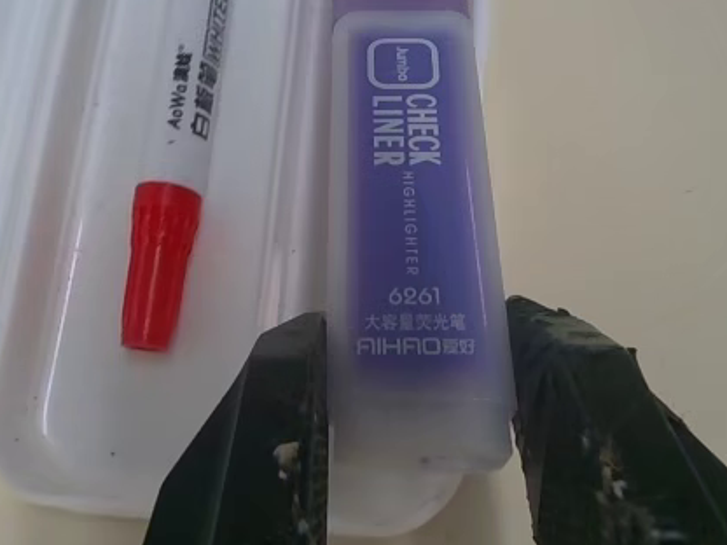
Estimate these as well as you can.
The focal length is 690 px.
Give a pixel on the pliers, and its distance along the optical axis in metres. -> no pliers visible
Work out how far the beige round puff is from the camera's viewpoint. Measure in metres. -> beige round puff not found
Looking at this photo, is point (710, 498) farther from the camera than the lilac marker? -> nope
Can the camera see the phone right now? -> nope
